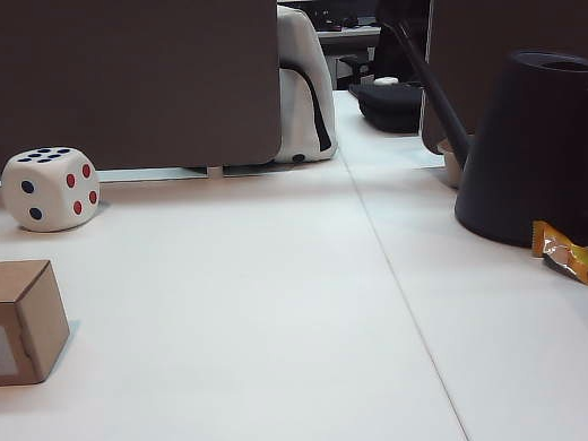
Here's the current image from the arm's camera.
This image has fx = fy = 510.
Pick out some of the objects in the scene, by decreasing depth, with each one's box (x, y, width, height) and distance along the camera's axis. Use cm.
- black bag: [349, 84, 74, 49], 94.6 cm
- white dice: [1, 147, 99, 85], 57.6 cm

